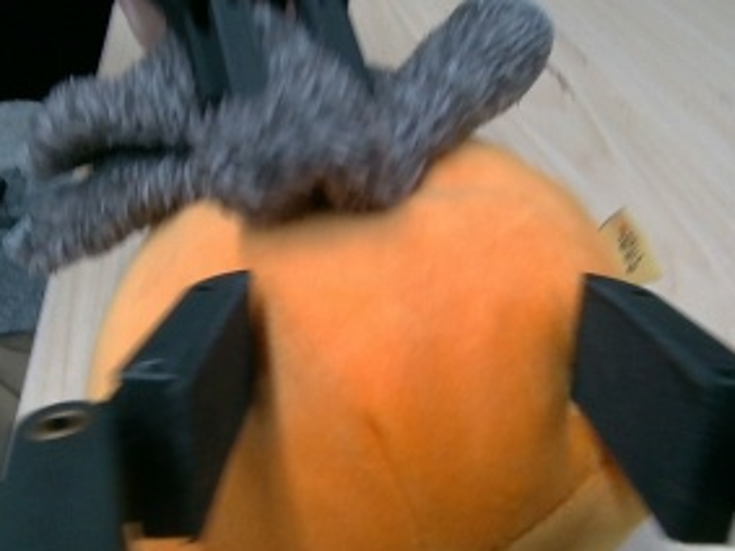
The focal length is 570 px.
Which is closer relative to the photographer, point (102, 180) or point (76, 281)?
point (102, 180)

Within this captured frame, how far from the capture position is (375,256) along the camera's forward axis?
0.108m

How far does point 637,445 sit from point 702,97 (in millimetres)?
302

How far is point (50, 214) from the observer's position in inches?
5.08

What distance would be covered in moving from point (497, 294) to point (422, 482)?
3.4 cm

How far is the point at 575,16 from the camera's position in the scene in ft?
1.238

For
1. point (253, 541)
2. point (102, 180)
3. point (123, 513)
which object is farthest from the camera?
point (102, 180)

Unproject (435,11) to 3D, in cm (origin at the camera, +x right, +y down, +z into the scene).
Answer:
(4.6, -18.0, 38.4)

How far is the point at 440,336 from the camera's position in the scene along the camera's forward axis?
101 millimetres

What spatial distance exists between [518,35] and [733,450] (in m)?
0.089

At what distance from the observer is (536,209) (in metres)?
0.100

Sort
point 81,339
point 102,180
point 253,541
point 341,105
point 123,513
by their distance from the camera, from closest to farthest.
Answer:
point 123,513 → point 253,541 → point 341,105 → point 102,180 → point 81,339

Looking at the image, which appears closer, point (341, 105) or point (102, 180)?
point (341, 105)

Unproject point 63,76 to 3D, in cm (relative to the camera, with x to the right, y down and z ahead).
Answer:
(-67.0, -43.8, 122.1)

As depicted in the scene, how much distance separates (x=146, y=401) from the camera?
0.206 ft

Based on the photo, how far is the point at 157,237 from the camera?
0.420 ft

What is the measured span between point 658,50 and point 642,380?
1.119ft

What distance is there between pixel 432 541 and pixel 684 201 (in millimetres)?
217

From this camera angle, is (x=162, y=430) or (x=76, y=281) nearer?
(x=162, y=430)

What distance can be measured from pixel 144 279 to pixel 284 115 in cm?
4.1

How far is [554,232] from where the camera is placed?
99mm

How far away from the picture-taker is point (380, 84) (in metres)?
0.125

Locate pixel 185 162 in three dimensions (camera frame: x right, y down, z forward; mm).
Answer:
(-41, -26, 127)
